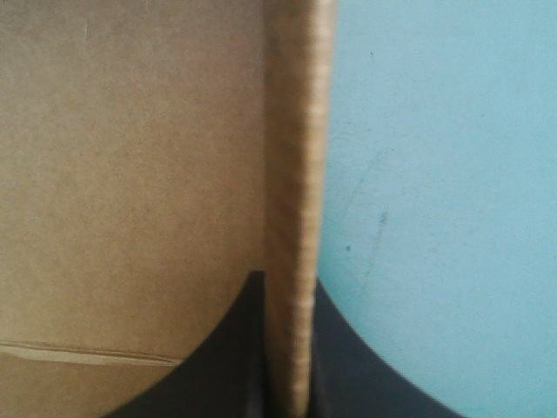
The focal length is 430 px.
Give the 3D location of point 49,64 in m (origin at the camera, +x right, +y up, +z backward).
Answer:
(-0.089, 0.049, -0.170)

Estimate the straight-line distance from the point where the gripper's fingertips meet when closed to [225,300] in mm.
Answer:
73

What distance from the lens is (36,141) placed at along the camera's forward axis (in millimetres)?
177

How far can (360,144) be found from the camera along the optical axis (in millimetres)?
367

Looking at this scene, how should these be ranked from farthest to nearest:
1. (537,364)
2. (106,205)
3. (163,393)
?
1. (537,364)
2. (106,205)
3. (163,393)

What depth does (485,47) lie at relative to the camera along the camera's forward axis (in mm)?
375

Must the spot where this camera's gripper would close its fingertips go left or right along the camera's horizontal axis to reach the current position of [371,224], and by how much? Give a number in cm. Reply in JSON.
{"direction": "right", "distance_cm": 7.6}

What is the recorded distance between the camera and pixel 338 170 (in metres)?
0.365

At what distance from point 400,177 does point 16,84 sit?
0.922 feet

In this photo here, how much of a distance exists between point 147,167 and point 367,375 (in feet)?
0.437

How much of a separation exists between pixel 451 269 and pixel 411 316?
0.049m

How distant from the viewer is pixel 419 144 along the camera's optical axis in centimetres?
36.4

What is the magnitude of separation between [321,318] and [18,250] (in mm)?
153

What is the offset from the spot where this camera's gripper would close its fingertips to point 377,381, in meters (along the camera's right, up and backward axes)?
(0.015, 0.001, 0.053)

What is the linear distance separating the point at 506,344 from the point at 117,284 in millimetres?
294

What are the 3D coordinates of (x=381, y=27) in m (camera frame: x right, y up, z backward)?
(0.092, 0.143, -0.384)

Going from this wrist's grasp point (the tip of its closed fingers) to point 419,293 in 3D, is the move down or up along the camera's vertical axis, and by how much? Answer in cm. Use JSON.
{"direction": "down", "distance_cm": 5.1}

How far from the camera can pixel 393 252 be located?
0.350m

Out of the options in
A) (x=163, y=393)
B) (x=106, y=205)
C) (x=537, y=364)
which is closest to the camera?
(x=163, y=393)

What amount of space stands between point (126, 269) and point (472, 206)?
0.914 feet

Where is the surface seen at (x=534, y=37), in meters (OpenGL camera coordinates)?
(0.222, 0.130, -0.373)

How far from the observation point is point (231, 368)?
2.87 inches

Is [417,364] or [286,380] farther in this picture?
[417,364]

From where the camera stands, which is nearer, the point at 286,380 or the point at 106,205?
the point at 286,380

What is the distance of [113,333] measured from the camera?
0.631 feet

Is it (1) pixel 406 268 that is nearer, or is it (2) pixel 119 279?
(2) pixel 119 279

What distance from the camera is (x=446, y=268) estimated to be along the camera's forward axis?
0.345m
